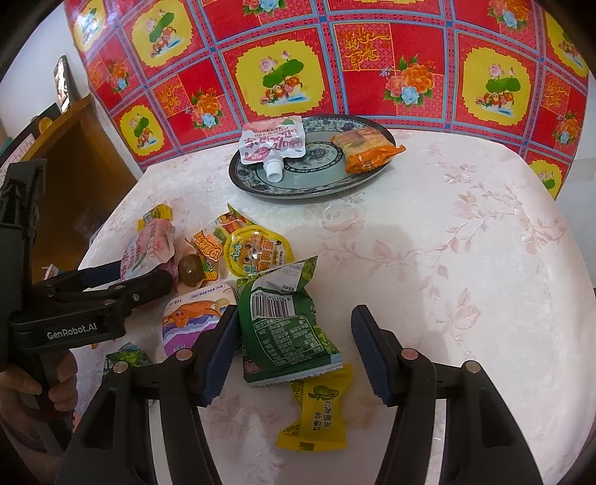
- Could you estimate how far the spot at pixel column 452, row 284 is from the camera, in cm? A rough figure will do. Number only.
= 12
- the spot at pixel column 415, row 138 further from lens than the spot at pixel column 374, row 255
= yes
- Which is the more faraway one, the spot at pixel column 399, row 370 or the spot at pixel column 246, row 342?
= spot at pixel column 246, row 342
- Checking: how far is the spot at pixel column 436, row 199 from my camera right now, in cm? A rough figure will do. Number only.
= 16
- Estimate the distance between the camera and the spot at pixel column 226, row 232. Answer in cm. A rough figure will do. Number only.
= 16
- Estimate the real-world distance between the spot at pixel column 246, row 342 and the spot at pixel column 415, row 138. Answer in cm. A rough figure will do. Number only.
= 27
